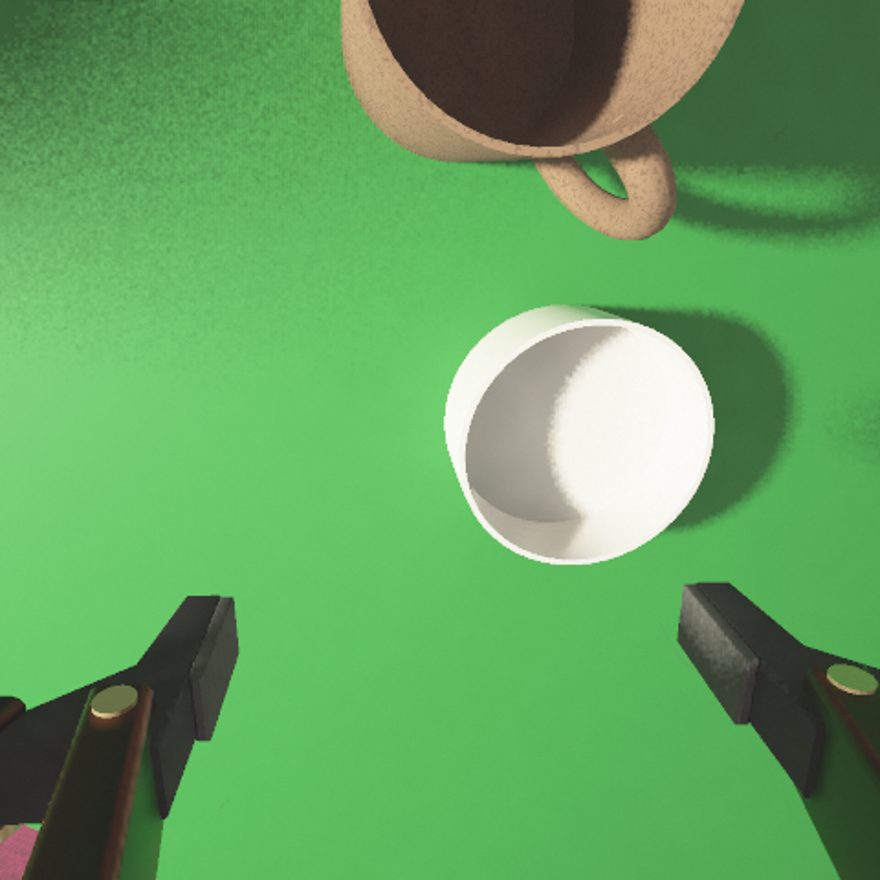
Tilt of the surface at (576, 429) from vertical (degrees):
90
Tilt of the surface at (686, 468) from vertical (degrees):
1
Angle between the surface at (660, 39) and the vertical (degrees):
1
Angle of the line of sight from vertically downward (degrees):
22
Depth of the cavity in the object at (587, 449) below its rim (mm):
26
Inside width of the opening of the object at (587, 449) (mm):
77
